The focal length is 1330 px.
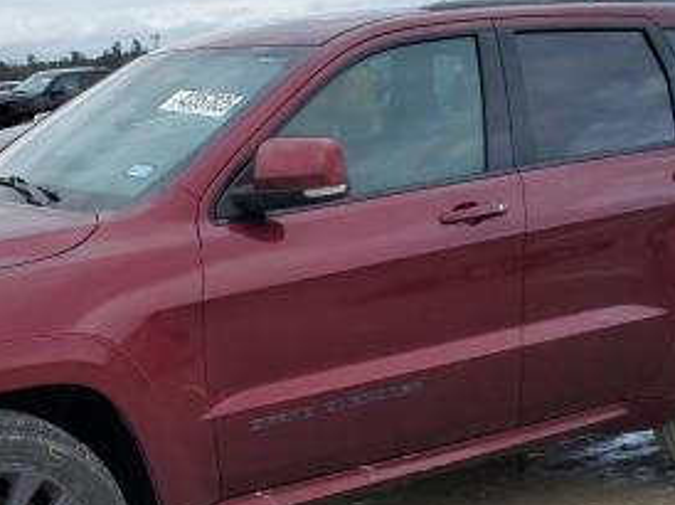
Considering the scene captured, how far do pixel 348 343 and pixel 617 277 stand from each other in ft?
3.61

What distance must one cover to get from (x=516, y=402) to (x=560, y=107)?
101 centimetres

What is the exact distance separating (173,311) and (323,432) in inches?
24.3

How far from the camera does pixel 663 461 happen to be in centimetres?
549

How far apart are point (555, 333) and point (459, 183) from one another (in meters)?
0.60

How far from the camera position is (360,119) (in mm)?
4199

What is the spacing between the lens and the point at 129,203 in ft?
12.5

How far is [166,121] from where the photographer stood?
167 inches

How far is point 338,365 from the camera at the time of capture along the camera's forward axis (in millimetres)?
3964

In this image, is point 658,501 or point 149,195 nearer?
point 149,195

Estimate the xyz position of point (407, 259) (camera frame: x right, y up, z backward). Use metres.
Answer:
(0.21, -0.02, -4.08)

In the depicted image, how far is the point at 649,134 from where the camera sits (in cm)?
481

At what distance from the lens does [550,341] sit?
442 centimetres

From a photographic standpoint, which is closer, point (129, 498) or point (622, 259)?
point (129, 498)

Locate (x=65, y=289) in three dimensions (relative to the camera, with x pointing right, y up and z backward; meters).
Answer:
(-0.72, -0.10, -3.52)

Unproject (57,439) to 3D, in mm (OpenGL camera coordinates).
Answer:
(-746, -498, -3496)

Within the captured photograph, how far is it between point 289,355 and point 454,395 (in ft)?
2.05

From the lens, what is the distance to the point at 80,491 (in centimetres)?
351

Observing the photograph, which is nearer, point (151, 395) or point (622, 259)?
point (151, 395)

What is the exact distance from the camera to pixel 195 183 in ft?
12.6

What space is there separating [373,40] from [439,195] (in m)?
0.53
